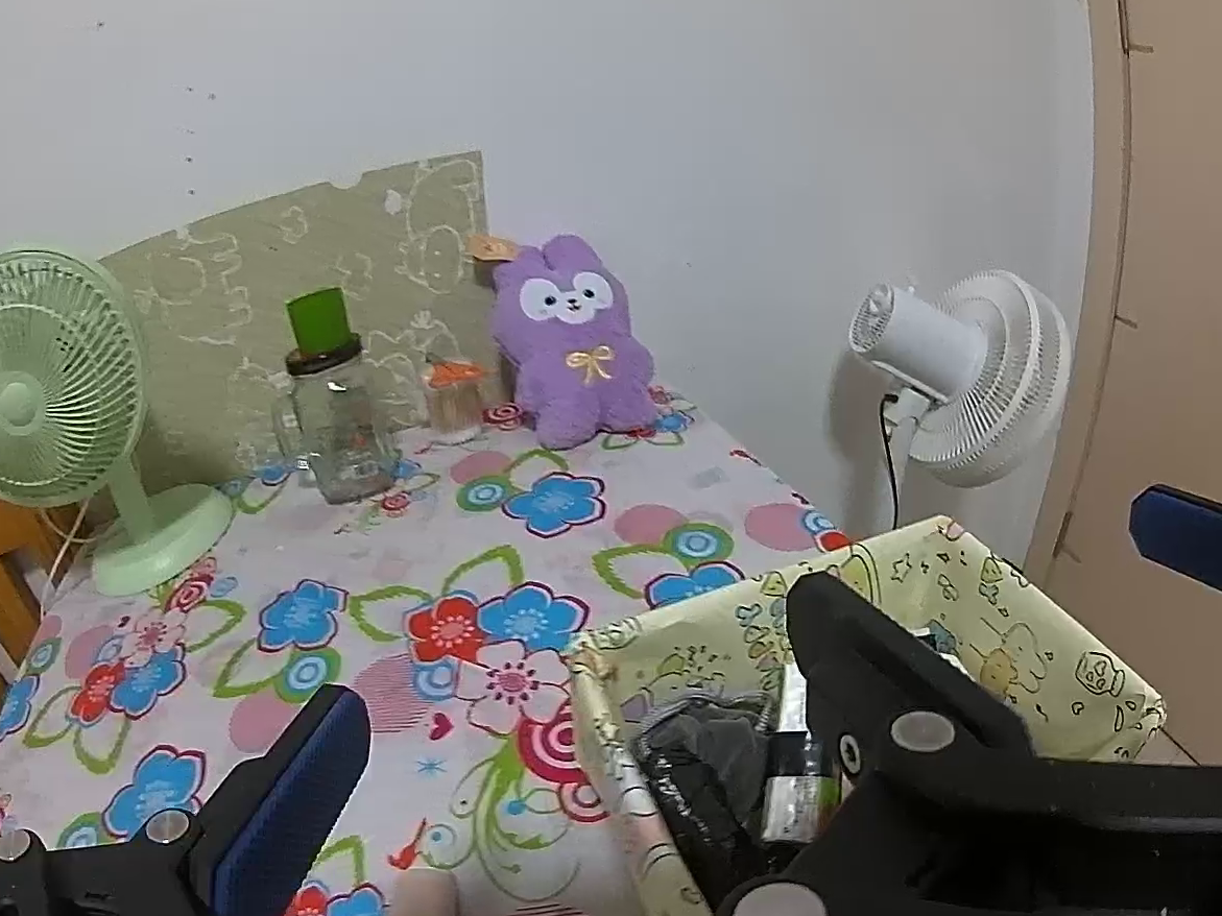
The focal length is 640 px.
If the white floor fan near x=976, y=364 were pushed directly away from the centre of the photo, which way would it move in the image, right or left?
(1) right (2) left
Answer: 1
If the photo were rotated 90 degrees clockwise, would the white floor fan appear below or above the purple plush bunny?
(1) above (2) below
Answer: 2
